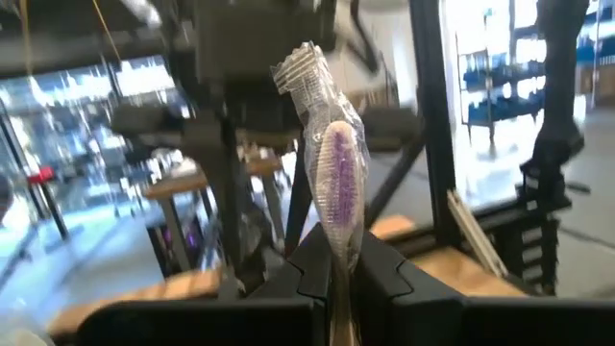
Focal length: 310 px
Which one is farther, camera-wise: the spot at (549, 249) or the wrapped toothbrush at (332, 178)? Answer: The spot at (549, 249).
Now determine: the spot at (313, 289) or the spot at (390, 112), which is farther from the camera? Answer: The spot at (390, 112).
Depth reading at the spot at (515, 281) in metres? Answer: 0.45 meters.
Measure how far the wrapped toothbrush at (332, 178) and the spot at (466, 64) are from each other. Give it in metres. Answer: 4.54 meters.
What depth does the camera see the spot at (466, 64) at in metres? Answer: 3.91 meters.
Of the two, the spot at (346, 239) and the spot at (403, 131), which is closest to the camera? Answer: The spot at (346, 239).
